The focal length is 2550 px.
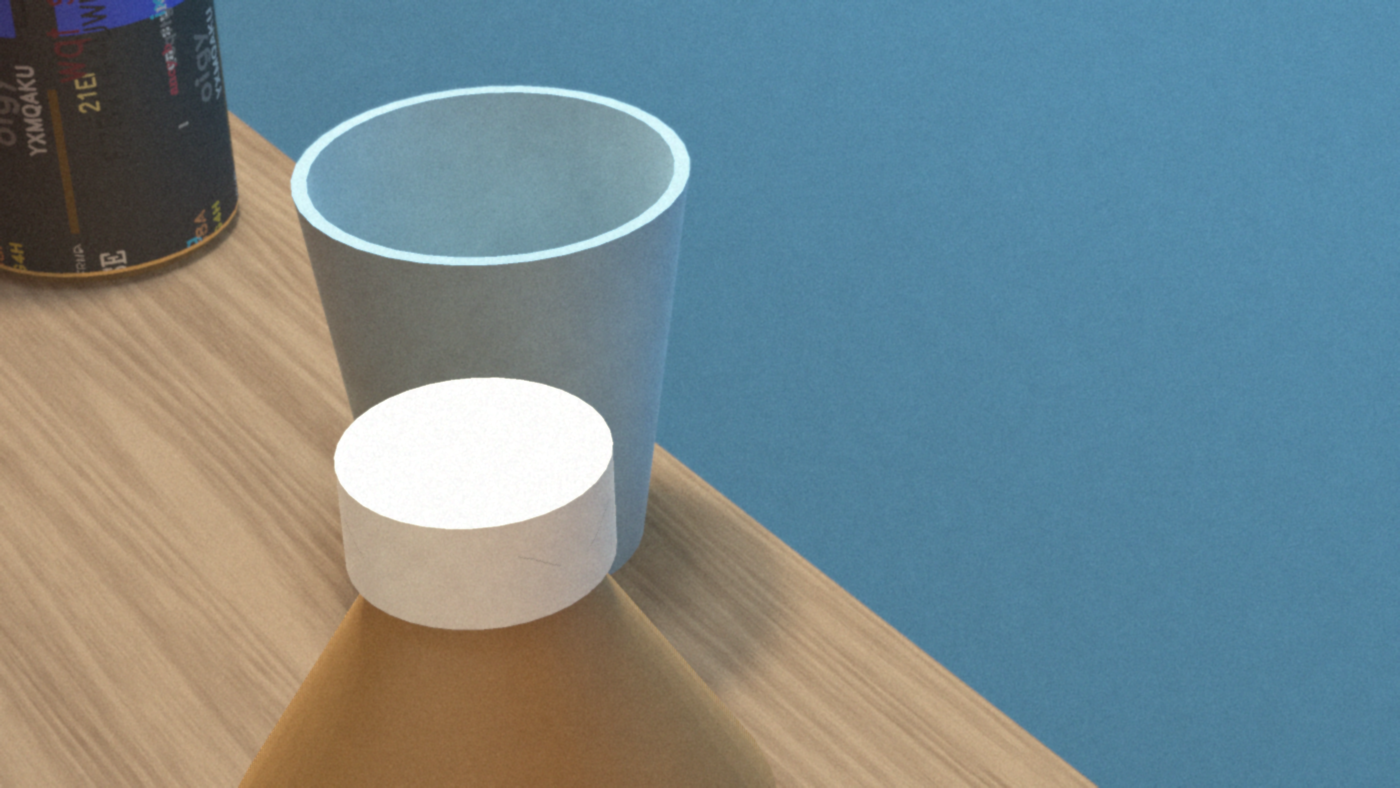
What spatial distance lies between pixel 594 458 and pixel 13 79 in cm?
39.7

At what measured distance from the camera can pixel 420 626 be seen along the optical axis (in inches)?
10.80

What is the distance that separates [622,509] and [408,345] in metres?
0.07

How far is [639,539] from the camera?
55.5 centimetres

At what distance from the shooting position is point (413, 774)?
276 millimetres

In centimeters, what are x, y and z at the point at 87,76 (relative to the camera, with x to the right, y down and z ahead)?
(-15.1, -7.8, 63.0)

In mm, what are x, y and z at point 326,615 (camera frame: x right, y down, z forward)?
(-78, 47, 537)

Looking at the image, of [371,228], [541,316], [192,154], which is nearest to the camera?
[541,316]

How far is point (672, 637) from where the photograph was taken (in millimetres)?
528

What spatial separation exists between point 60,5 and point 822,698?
26.1 centimetres

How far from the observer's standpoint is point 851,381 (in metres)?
0.99

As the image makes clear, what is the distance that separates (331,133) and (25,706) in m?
0.13

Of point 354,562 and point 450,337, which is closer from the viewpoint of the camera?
point 354,562

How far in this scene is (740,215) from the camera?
1.02 m

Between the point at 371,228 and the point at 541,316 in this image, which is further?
the point at 371,228

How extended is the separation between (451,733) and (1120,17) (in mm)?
566

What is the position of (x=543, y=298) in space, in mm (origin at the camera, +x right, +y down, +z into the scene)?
(-30, -18, 490)

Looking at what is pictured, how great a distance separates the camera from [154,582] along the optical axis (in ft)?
1.80

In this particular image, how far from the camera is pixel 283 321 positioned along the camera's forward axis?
2.110ft

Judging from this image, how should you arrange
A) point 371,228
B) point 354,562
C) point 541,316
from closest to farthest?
1. point 354,562
2. point 541,316
3. point 371,228

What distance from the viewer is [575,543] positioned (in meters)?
0.27

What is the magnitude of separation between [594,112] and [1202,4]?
28.5 centimetres

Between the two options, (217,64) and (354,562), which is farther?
(217,64)
